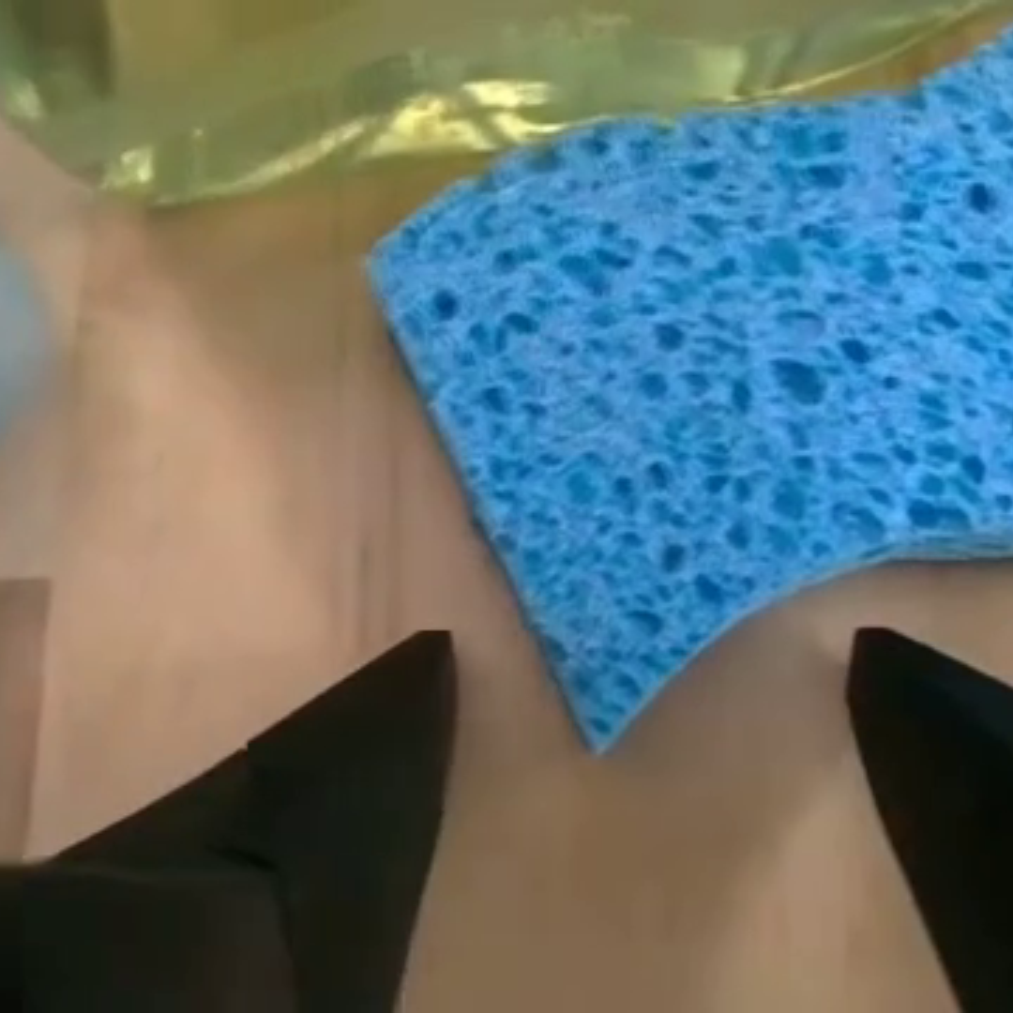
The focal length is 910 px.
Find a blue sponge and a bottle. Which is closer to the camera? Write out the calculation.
Blue sponge: at (929, 325), depth ≈ 10.4 cm
Bottle: at (189, 99), depth ≈ 12.9 cm
Compare the depths: 10.4 < 12.9
Closer: blue sponge
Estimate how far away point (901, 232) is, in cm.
10.7
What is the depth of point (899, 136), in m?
0.11
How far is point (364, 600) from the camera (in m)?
0.11
